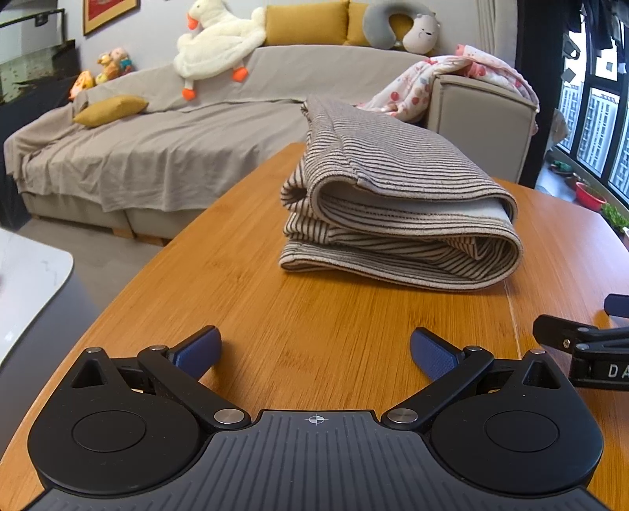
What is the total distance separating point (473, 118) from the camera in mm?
505

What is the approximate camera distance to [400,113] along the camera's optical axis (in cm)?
69.4

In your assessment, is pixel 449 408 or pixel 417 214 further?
pixel 417 214

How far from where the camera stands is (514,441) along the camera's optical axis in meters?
0.044

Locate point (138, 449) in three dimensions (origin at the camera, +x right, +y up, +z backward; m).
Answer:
(-0.036, -0.039, -0.043)

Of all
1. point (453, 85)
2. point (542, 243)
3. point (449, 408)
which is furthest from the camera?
point (453, 85)

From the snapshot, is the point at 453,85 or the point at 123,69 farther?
the point at 123,69

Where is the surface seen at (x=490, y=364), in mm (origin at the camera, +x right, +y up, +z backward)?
(58, -34, -79)

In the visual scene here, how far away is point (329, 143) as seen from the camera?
0.168 meters

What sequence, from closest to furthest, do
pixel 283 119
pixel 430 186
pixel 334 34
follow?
pixel 430 186 → pixel 283 119 → pixel 334 34

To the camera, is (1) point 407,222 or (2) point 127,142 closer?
(1) point 407,222

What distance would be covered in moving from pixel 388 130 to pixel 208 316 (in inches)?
7.29

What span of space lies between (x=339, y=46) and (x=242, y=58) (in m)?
0.425

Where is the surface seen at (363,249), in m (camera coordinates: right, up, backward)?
(0.031, 0.007, -0.184)

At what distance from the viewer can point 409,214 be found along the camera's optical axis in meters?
0.160

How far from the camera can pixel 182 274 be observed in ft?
0.619

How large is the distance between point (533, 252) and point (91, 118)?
1.736 metres

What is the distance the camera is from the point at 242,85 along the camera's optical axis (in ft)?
3.620

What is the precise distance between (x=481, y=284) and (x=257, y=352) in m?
0.144

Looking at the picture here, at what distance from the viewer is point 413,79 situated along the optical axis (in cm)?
66.4

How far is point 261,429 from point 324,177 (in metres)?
0.118

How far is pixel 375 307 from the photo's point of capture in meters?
0.168

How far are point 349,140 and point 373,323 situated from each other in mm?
112
